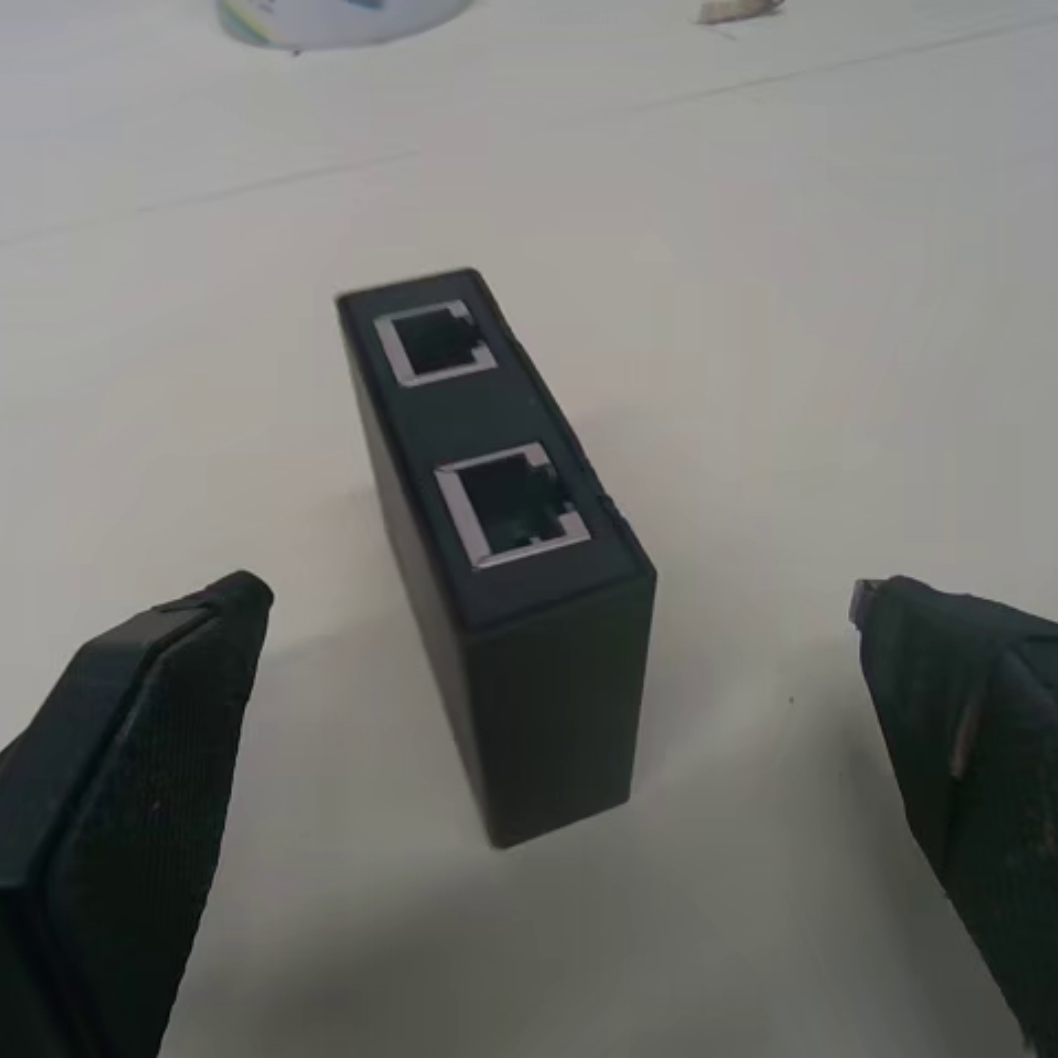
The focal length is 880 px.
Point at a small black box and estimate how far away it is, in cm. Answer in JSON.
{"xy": [530, 583], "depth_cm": 8.0}
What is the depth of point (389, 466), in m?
0.098
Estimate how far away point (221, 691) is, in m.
0.087
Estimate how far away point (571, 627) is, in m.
0.081
